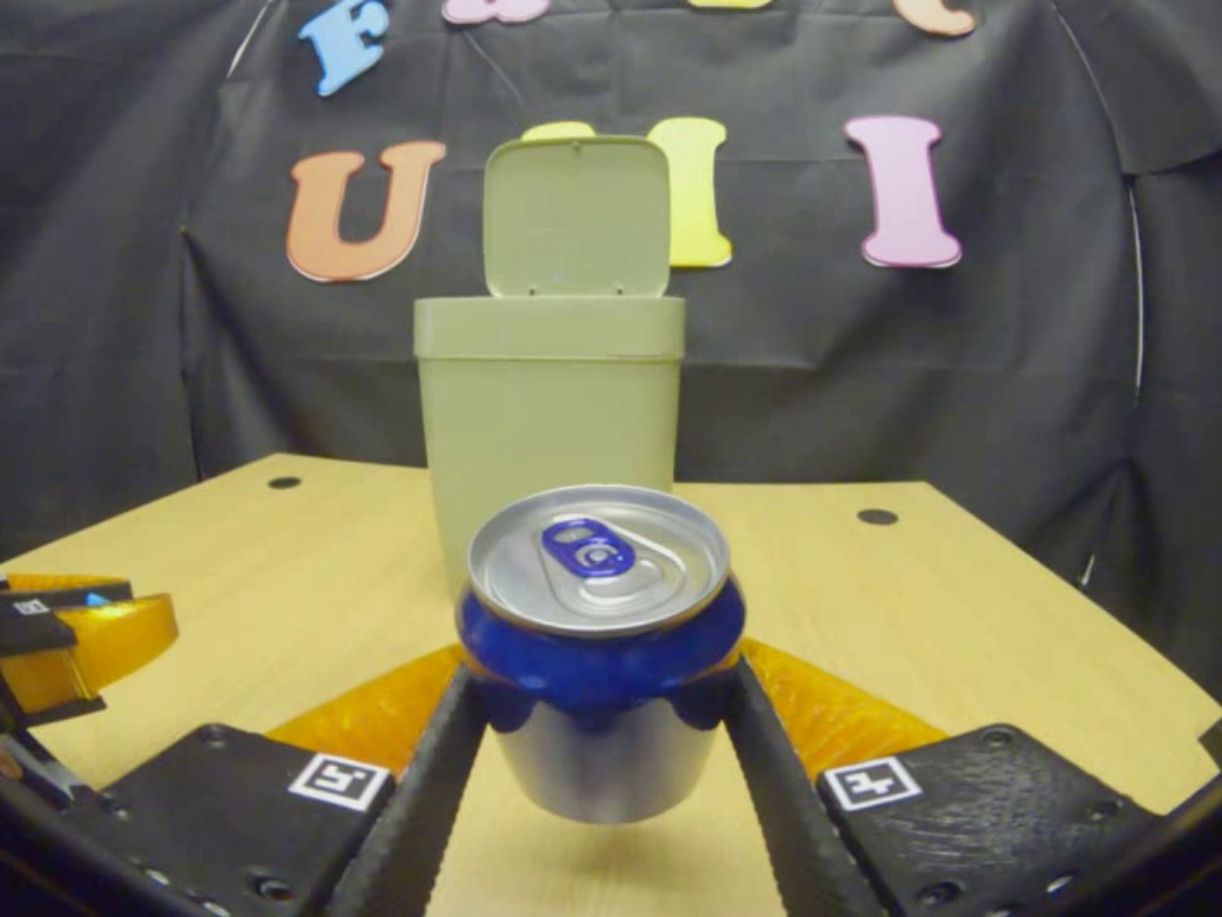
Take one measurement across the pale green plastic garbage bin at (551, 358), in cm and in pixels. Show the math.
Actual span ≈ 18.7 cm
Edge pixels: (421, 375), (683, 346)
Span in the image = √((683 − 421)² + (375 − 346)²) = 264 px
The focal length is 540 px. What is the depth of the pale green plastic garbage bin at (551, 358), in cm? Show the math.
Distance = focal length × actual span / span in the image = 540 × 18.7 / 264 = 38.2 cm
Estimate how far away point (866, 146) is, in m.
0.695
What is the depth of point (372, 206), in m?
0.826
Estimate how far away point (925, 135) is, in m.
0.657
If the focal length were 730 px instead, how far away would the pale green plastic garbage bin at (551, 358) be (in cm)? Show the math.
Distance = focal length × actual span / span in the image = 730 × 18.7 / 264 = 51.7 cm
